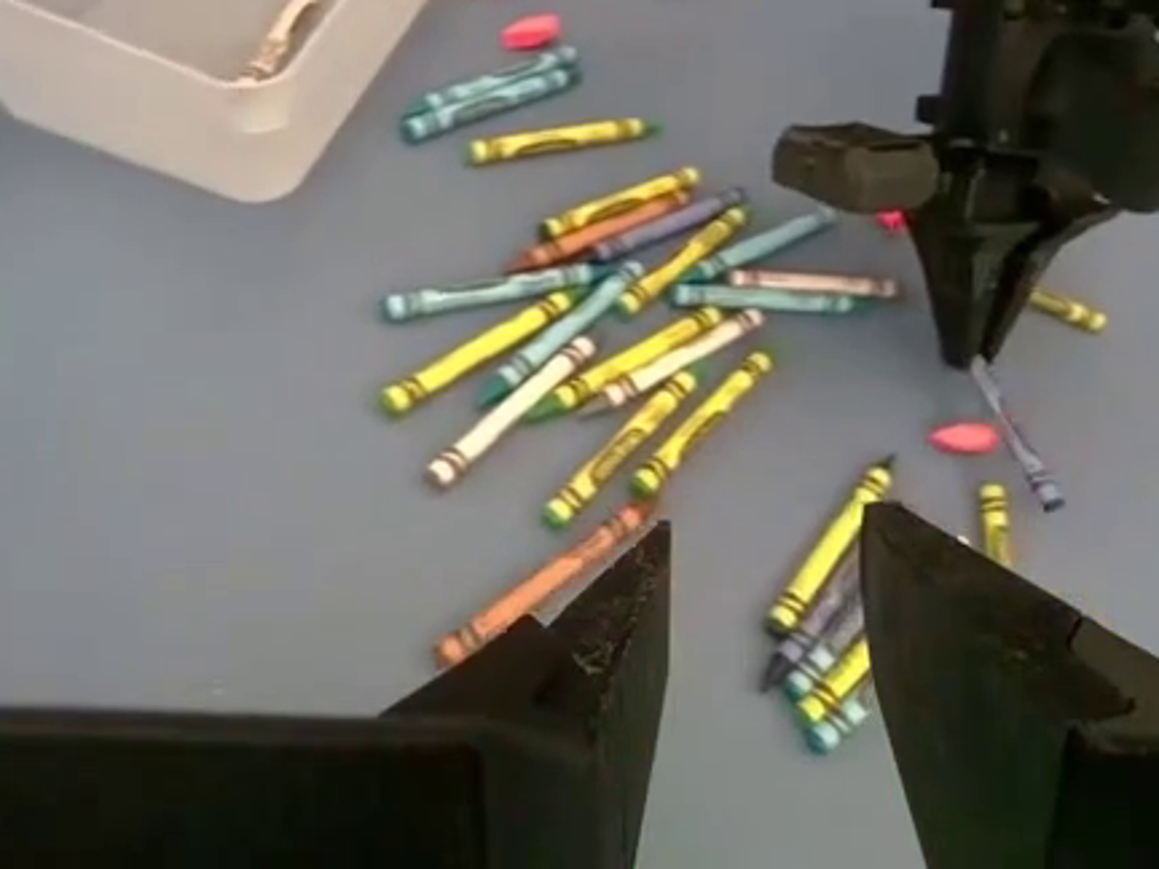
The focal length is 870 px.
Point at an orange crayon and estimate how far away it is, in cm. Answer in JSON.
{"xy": [564, 569], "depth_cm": 28.3}
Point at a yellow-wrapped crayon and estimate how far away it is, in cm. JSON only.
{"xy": [661, 409], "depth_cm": 32.0}
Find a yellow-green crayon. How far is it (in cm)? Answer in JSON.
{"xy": [739, 384], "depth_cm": 33.5}
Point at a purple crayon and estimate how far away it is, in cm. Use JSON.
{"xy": [696, 213], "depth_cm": 37.1}
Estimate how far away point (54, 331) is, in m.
0.278
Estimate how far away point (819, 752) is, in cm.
28.3
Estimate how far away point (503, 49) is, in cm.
39.5
